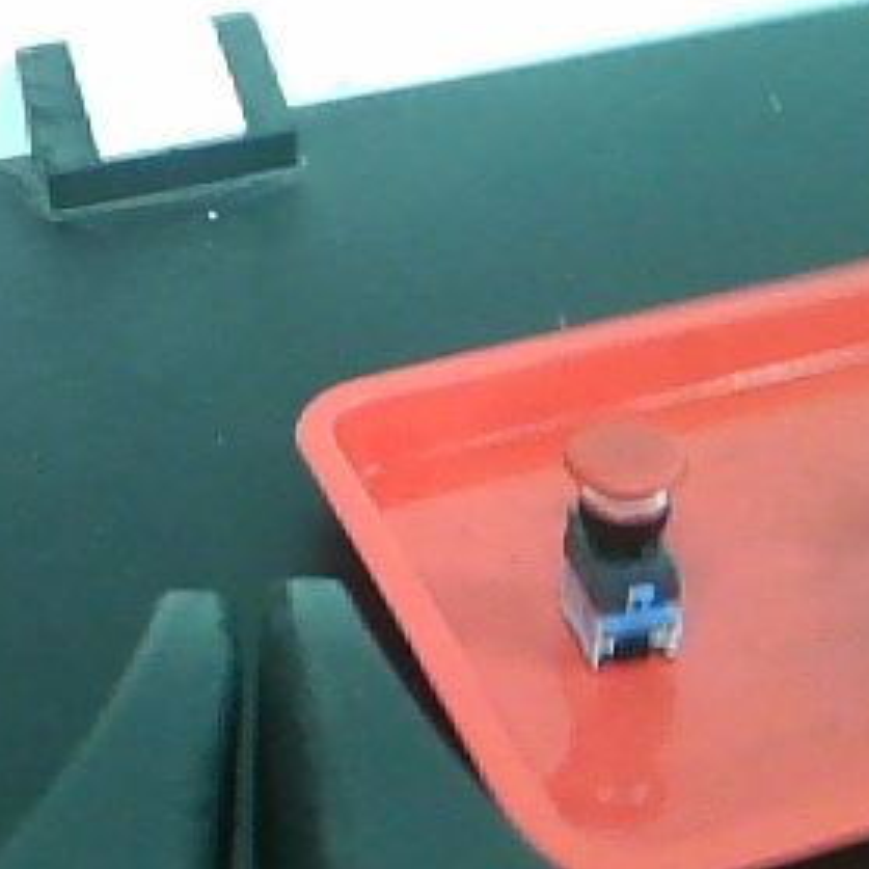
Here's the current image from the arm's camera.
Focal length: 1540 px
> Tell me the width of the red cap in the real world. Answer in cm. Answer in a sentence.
It measures about 3.7cm.
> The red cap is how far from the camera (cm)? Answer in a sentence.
It's roughly 48.7cm from the lens.
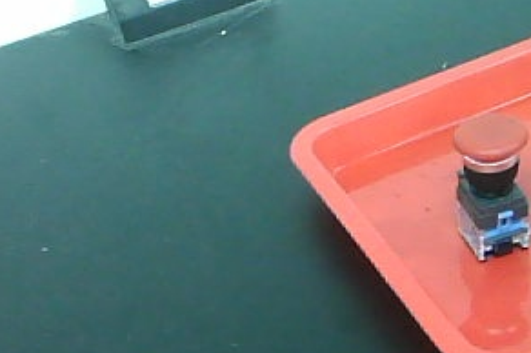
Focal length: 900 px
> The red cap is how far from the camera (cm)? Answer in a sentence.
It's roughly 47.0cm from the lens.
